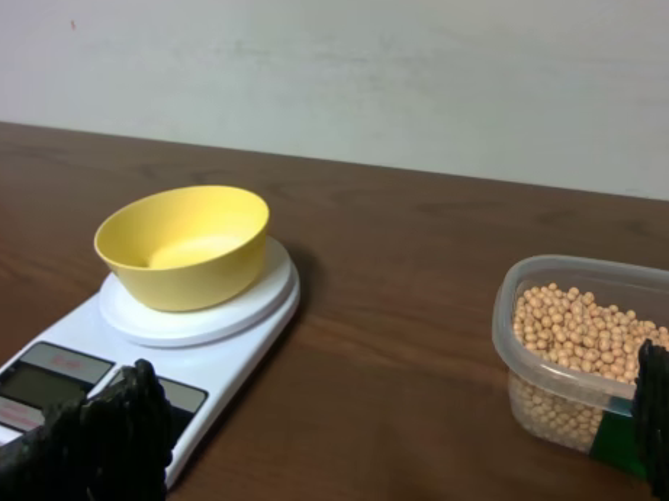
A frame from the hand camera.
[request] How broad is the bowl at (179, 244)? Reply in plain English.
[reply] Roughly 10.9 centimetres.
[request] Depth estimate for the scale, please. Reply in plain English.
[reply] Maybe 31.8 centimetres.
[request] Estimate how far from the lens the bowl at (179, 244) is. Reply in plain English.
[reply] Maybe 38.0 centimetres.
